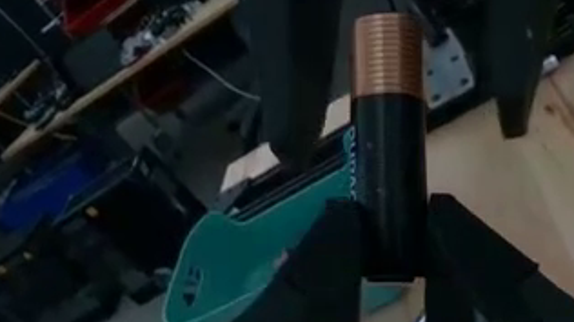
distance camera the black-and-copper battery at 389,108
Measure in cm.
10.6 cm.

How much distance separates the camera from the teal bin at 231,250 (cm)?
56.6 cm.

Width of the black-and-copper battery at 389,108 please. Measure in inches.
0.5 in.

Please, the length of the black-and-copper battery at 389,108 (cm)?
5.0 cm.

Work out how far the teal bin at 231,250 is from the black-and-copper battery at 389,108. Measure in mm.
485 mm.

